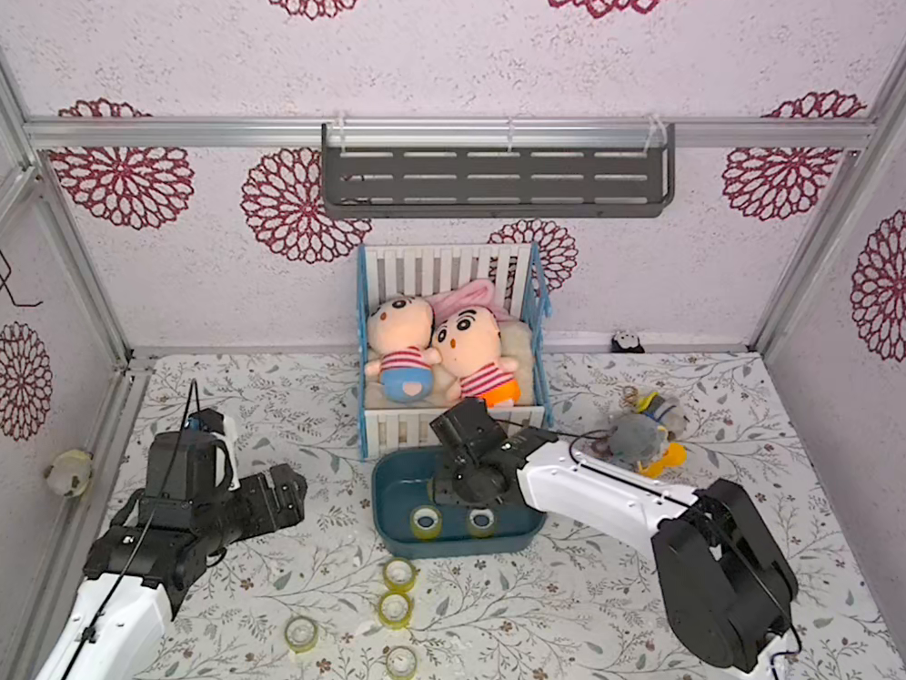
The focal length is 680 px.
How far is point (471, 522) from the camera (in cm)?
100.0
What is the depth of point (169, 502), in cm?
60.7
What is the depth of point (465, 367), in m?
1.065
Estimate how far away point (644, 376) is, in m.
1.209
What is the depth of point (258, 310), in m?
1.210
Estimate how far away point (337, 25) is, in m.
0.860
